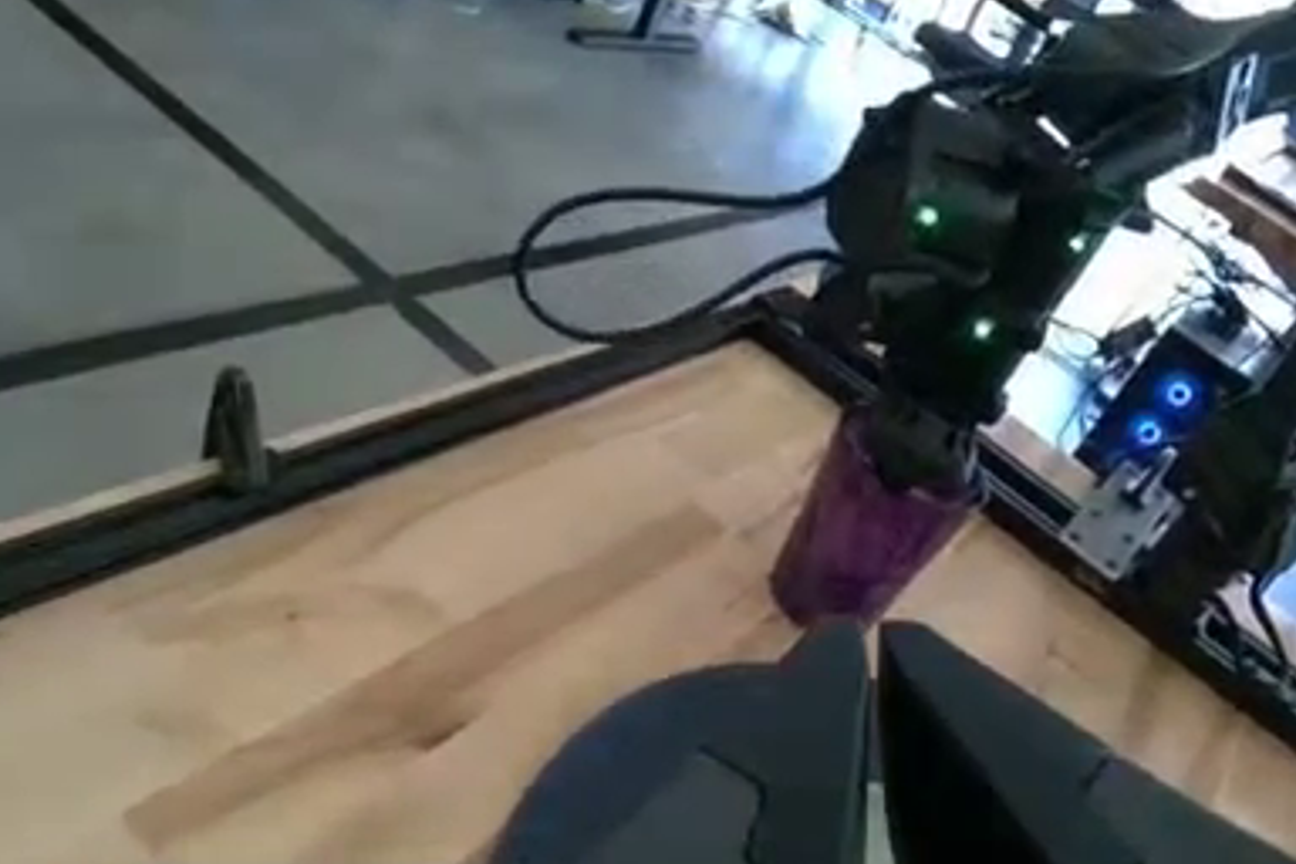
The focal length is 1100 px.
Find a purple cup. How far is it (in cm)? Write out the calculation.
Location: (869, 531)
Endpoints: (805, 502), (914, 576)
Apparent span = √((914 − 805)² + (576 − 502)²) = 132 px
Actual span ≈ 7.0 cm
Distance from the camera = focal length × actual span / apparent span = 1100 × 7.0 / 132 = 58.3 cm
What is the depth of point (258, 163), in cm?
225.3
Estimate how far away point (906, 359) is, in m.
0.536
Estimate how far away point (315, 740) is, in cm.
44.3
